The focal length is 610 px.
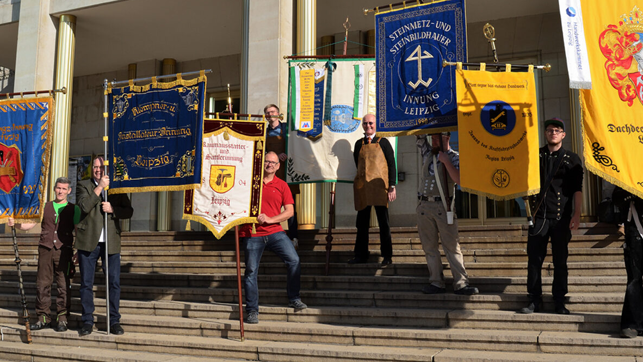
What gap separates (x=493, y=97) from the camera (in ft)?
20.3

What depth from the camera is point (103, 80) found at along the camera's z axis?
17.6 metres

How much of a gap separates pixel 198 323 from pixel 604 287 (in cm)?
434

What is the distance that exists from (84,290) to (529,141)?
519cm

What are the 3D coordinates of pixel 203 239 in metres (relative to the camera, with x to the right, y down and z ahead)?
(-1.86, 0.92, 9.66)

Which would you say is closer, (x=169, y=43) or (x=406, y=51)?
(x=406, y=51)

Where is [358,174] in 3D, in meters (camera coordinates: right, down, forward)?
(0.47, -0.08, 7.82)

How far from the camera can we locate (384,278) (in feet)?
23.2

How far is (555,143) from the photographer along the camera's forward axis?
5.95 metres

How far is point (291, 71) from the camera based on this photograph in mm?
8877

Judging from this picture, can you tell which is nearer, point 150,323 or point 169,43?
point 150,323

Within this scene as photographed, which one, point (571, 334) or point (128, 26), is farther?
point (128, 26)

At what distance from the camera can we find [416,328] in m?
5.99

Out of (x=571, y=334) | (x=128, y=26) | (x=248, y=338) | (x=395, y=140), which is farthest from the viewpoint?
(x=128, y=26)

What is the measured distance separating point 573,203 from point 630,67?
1.35m

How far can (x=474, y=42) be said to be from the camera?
43.4ft

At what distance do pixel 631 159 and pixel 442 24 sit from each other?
2597 mm

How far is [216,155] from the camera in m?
7.05

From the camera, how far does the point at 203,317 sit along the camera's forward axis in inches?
282

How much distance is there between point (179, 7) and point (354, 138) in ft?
21.6

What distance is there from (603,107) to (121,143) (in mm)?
5291

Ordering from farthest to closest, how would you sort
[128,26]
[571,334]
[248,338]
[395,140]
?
[128,26]
[395,140]
[248,338]
[571,334]

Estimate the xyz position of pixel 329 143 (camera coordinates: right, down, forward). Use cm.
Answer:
(12, -52, 853)
